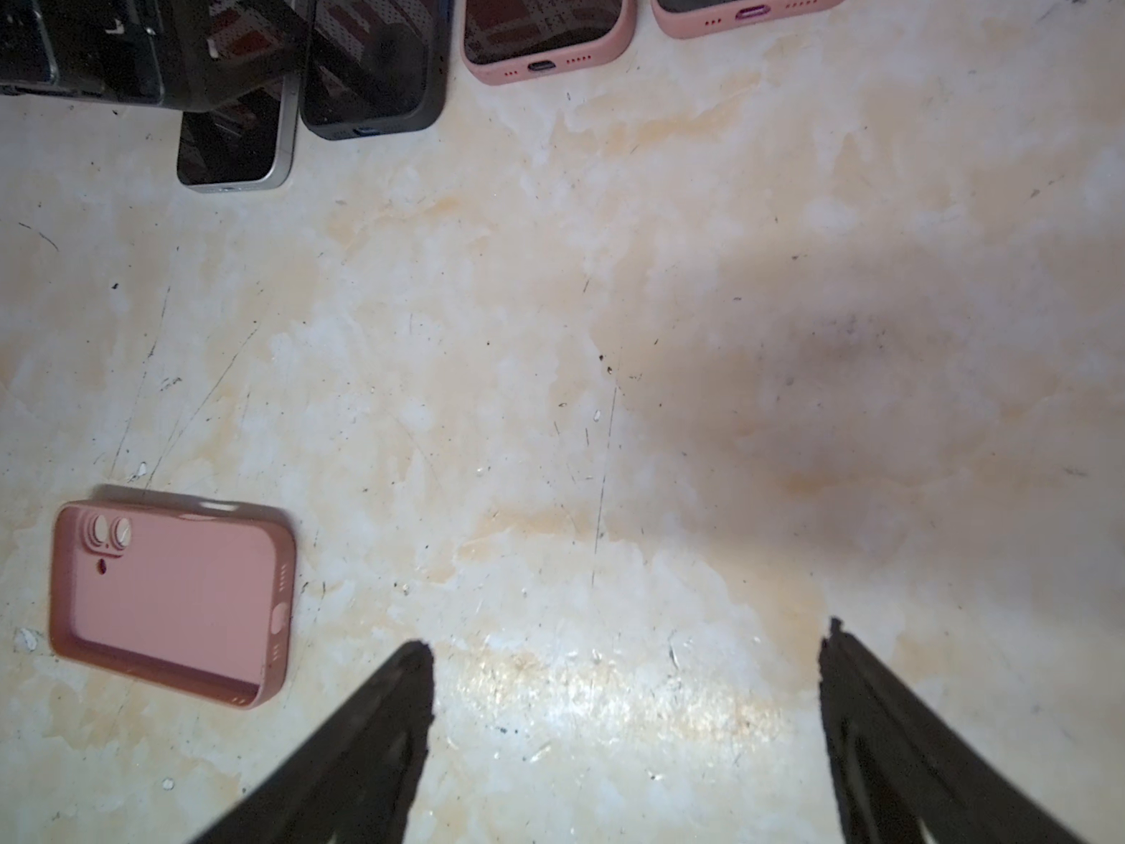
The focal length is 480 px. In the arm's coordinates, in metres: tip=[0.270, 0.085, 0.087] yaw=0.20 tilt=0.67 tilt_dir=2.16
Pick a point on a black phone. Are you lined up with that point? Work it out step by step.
Black phone: pixel (380, 26)
Going straight down, the gripper lands at: (685, 593)
Gap right in the picture ≈ -0.128 m
Gap up in the picture ≈ 0.225 m
Picture right, in the arm's axes = (cos(yaw), sin(yaw)) = (cos(0.20), sin(0.20)) = (0.980, 0.199)
Picture up, in the arm's axes = (-sin(yaw), cos(yaw)) = (-0.199, 0.980)
Move = gap right × picture right + gap up × picture up = -0.128 × (0.980, 0.199) + 0.225 × (-0.199, 0.980) = (-0.170, 0.195) m
Goal = tip + move = (0.270, 0.085) + (-0.170, 0.195) = (0.100, 0.280) m
Length of the move = √((-0.170)² + 0.195²) = 0.259 m
Lined up (within 0.02 m)? 0.259 ≥ 0.02, so no
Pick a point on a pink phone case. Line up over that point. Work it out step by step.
Pink phone case: pixel (169, 608)
Going straight down, the gripper lands at: (685, 593)
Gap right in the picture ≈ -0.254 m
Gap up in the picture ≈ -0.021 m
Picture right, in the arm's axes = (cos(yaw), sin(yaw)) = (cos(0.20), sin(0.20)) = (0.980, 0.199)
Picture up, in the arm's axes = (-sin(yaw), cos(yaw)) = (-0.199, 0.980)
Move = gap right × picture right + gap up × picture up = -0.254 × (0.980, 0.199) + (-0.021) × (-0.199, 0.980) = (-0.245, -0.071) m
Goal = tip + move = (0.270, 0.085) + (-0.245, -0.071) = (0.025, 0.014) m
Length of the move = √((-0.245)² + (-0.071)²) = 0.255 m
Lined up before the move (within 0.02 m)? 0.255 ≥ 0.02, so no
